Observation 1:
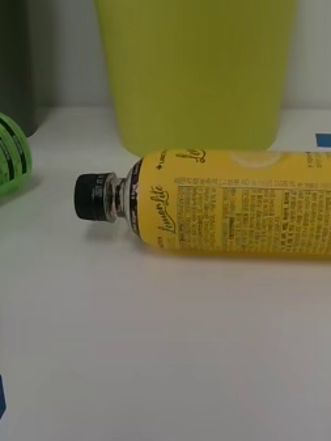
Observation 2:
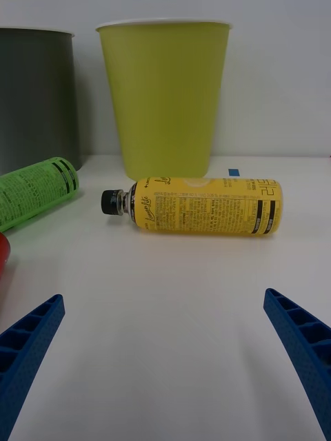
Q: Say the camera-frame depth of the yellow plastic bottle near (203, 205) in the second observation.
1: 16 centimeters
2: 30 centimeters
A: 2
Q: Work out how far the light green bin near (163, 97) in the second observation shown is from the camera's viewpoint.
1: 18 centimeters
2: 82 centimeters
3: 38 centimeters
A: 3
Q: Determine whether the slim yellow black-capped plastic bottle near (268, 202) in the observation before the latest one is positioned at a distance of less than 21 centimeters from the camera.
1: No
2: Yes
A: 1
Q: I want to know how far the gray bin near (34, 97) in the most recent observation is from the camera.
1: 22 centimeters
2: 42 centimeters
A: 2
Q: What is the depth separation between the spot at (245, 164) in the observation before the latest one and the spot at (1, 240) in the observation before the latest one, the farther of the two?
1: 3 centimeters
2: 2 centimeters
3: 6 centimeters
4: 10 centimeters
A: 3
